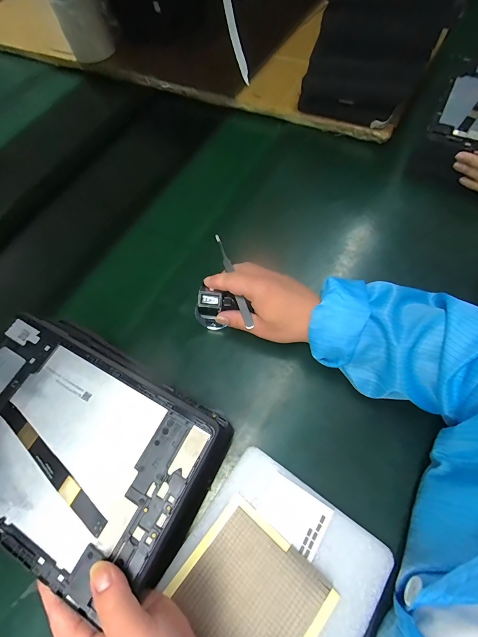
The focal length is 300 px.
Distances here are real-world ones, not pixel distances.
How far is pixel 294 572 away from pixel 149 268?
15.73 inches

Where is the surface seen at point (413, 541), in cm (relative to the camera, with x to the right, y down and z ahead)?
(15.2, 19.4, 26.2)

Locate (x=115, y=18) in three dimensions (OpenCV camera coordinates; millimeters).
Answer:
(-262, -639, 642)

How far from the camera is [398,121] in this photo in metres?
0.472

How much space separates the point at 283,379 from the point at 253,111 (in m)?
0.503

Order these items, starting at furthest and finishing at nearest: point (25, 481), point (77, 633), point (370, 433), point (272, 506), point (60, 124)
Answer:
point (60, 124) > point (370, 433) > point (272, 506) > point (25, 481) > point (77, 633)

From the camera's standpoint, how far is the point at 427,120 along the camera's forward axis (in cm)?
45.4

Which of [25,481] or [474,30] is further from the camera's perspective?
[474,30]

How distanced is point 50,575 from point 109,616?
61 millimetres

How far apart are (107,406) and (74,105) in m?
0.851

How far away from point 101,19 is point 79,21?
0.084 meters

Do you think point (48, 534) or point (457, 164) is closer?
point (48, 534)

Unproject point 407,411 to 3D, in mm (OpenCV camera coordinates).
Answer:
(184, 102, 331)

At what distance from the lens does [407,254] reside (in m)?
0.442

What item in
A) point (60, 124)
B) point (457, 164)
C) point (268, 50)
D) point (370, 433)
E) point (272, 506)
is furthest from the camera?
point (268, 50)

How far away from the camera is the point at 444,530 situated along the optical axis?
0.228 metres

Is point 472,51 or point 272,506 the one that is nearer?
point 272,506

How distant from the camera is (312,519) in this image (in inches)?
11.58

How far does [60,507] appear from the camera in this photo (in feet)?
0.787

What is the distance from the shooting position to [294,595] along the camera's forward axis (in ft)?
0.880

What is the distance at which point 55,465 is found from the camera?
0.253 metres

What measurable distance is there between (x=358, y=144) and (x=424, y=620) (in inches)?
23.44

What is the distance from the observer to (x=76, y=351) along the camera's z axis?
11.54 inches
